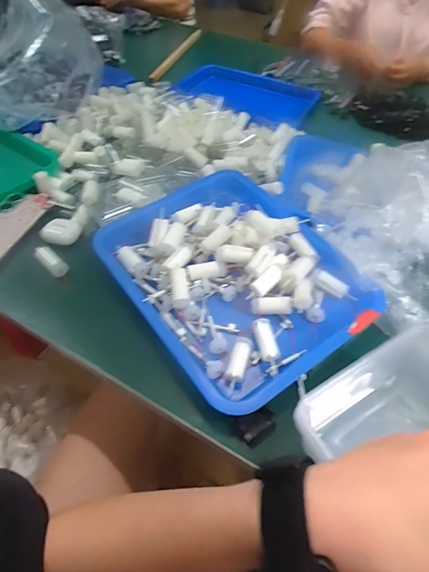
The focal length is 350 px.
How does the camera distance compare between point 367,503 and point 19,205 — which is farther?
point 19,205

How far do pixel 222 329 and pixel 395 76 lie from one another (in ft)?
3.07

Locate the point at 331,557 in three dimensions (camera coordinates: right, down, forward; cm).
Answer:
(4.7, 10.8, 14.2)

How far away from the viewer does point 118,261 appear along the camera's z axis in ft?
1.62

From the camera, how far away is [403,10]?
1.05 meters

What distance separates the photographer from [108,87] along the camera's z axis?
74.4 cm

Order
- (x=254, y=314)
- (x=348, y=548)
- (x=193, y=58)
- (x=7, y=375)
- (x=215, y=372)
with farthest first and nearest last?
1. (x=193, y=58)
2. (x=7, y=375)
3. (x=254, y=314)
4. (x=215, y=372)
5. (x=348, y=548)

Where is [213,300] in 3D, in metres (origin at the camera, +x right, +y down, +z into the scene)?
(-0.002, 0.019, 0.467)

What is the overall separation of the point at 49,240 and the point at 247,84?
70.4 cm

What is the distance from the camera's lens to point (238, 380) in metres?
0.39

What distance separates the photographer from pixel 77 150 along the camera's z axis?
2.116ft

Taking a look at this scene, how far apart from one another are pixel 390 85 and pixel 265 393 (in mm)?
980

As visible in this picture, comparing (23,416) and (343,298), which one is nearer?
(343,298)

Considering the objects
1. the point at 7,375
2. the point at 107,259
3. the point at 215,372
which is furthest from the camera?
the point at 7,375

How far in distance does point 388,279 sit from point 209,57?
95.1 cm

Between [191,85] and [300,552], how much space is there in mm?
913

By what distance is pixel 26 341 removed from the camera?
114.8 cm

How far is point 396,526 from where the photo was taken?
0.14 m

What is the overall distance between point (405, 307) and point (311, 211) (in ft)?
0.62

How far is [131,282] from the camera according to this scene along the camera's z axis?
17.99 inches

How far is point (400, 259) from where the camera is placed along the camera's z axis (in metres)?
0.48

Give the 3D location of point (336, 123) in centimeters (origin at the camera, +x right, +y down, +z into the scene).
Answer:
(30.0, -39.9, 85.4)

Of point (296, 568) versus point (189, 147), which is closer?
point (296, 568)
